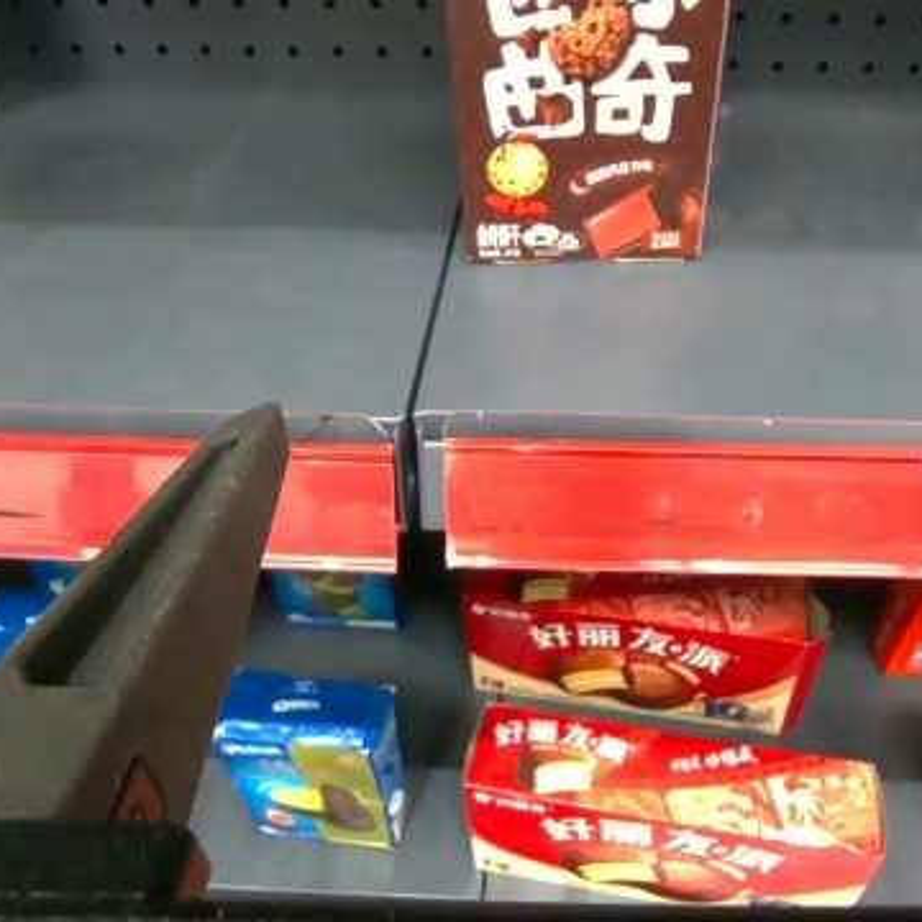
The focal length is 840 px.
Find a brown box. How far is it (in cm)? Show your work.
Position in the image: (590, 75)
Opposite edges: (459, 130), (713, 130)
Apparent size = 713 - 459 = 254 px
Actual size: about 9.5 cm
Depth = focal length * actual size / apparent size = 840 * 9.5 / 254 = 31.4 cm
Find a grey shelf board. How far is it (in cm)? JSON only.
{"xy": [152, 252], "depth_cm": 34.2}
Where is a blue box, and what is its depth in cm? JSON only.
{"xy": [306, 741], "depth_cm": 49.3}
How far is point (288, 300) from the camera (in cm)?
31.9
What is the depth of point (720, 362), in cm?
29.2
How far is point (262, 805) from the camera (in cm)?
54.7
